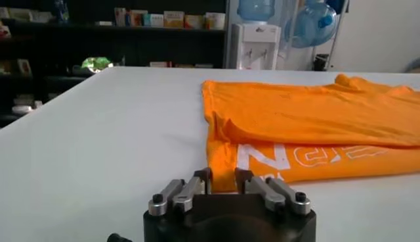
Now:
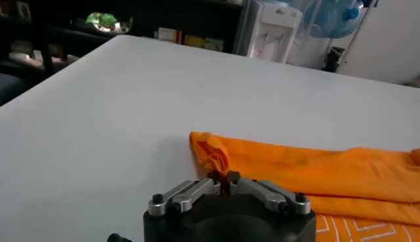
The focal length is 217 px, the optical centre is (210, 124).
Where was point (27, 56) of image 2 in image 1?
[29, 107]
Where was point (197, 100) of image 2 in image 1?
[181, 108]
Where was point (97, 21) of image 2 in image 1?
[92, 65]
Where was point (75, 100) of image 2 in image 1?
[65, 122]
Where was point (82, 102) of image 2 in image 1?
[71, 122]
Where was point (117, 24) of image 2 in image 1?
[110, 65]
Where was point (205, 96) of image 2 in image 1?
[189, 104]
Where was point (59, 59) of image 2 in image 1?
hidden
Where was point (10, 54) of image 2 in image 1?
[13, 108]
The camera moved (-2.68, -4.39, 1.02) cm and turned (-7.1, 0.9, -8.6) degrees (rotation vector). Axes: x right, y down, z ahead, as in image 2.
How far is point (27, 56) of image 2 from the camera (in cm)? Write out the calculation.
In image 1: (29, 107)
Lens distortion: small
With the camera's turn undone = (29, 107) rotated by (7.1, -0.9, 8.6) degrees = (25, 51)
Shift in y = 51 - 56 = -5 px, too small to triangulate
Depth ≈ 173.2 cm
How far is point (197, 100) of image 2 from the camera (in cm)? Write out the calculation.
In image 1: (181, 108)
Lens distortion: small
With the camera's turn undone = (181, 108) rotated by (7.1, -0.9, 8.6) degrees = (182, 76)
Shift in y = 76 - 100 = -24 px
Pixels from centre = 76 - 124 = -48 px
Depth = (focal length × move down - pixels from centre × move ahead) / shift = (217 × (-4.39) - (-48) × 1.02) / (-24) = (-952.63 - (-48.96)) / (-24) = -903.67 / (-24) = 37.7 cm
